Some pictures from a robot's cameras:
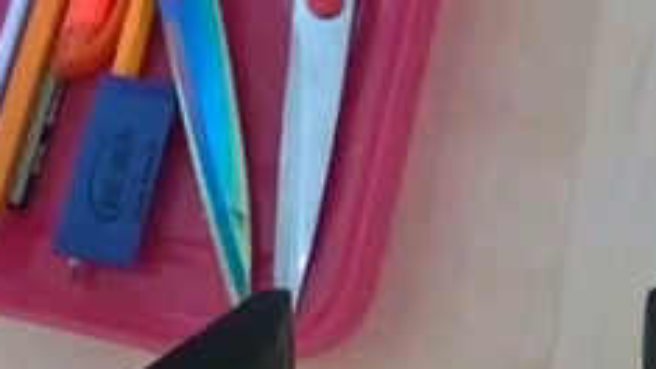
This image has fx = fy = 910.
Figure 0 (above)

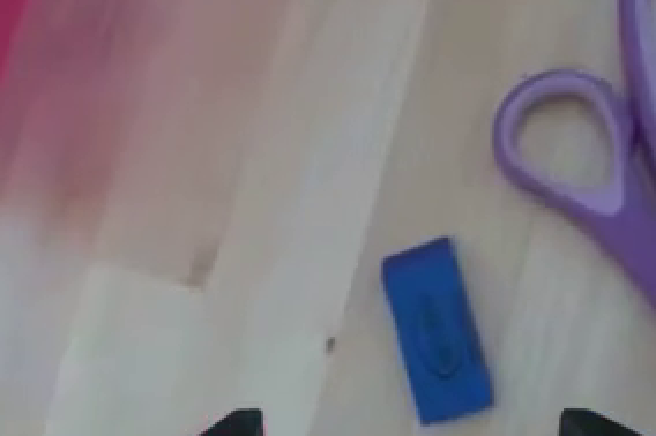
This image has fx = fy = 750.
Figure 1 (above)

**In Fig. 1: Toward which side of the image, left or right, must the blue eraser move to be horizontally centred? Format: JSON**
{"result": "left"}

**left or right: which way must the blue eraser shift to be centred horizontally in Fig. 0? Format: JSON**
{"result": "right"}

